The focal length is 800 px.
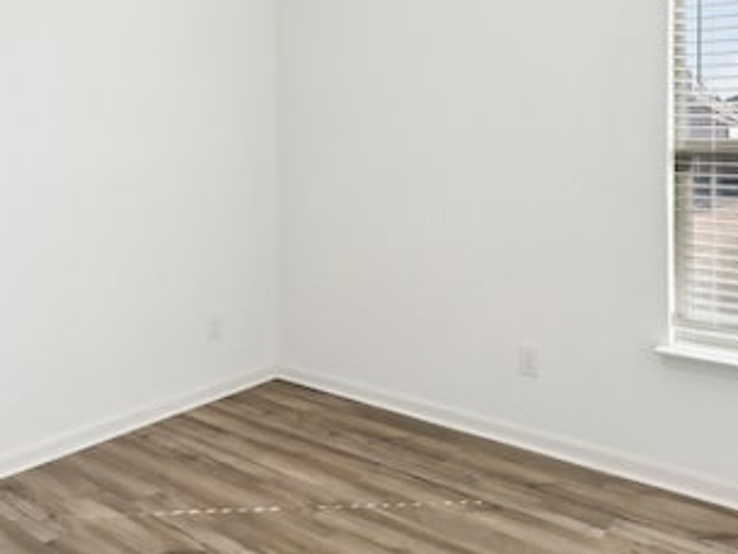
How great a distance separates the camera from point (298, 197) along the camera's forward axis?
4296mm

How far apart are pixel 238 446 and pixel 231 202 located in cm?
126

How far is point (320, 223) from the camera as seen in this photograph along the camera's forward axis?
166 inches

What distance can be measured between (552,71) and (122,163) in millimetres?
1903

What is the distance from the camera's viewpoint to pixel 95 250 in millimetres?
3446

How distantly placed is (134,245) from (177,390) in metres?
0.78

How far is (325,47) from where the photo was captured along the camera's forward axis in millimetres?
4046

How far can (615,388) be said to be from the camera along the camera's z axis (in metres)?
3.39

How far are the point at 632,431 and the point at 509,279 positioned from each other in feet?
2.47

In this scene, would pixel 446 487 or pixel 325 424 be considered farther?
pixel 325 424

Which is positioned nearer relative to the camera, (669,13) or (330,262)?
(669,13)

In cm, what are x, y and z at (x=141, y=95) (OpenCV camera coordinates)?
(-105, -84, 356)

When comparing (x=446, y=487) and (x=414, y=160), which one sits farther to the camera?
(x=414, y=160)

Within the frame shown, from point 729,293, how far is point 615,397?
1.93 feet

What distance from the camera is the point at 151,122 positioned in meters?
3.62

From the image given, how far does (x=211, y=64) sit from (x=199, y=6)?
291mm

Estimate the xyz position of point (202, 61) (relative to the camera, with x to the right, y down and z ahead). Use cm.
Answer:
(-83, -107, 384)

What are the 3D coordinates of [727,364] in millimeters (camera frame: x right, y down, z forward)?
(1252, 292, 3089)

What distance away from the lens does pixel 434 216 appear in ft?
12.4

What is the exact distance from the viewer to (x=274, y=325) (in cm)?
449

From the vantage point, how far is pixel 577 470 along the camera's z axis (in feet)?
11.2
